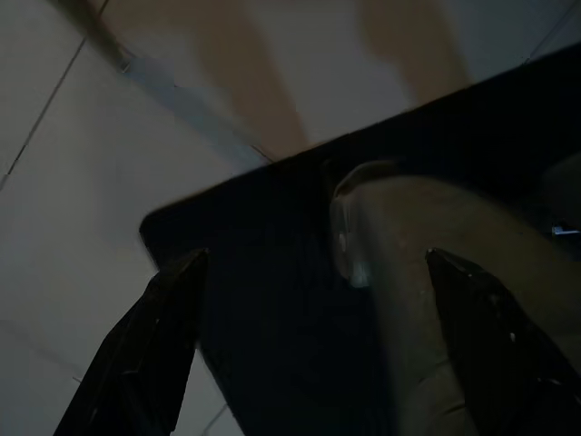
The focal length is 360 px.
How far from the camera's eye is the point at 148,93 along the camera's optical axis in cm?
53.0

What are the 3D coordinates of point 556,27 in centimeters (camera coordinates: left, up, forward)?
(-41.4, 29.9, 55.9)

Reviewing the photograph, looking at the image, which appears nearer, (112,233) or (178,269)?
(178,269)

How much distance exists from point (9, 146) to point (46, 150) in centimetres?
5.6

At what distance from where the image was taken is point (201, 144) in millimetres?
553

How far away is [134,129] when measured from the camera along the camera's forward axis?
1.771ft

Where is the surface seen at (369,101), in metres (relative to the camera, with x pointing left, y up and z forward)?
(-0.123, 0.183, 0.562)

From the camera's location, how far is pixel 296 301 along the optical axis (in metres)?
0.63

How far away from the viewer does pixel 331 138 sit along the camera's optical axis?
568 mm

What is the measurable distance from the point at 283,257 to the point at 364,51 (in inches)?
13.70

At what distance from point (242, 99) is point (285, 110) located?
67mm

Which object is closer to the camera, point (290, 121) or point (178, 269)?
point (178, 269)

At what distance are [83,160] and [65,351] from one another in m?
0.34

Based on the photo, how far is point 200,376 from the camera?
66.4 cm

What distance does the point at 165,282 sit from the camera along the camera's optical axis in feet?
0.29

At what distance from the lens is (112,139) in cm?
54.1

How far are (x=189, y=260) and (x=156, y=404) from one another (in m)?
0.04

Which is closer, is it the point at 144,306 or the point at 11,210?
the point at 144,306

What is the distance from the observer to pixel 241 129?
1.818 ft

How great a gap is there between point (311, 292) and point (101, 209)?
36.8cm

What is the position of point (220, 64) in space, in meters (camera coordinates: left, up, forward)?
(0.105, 0.229, 0.533)
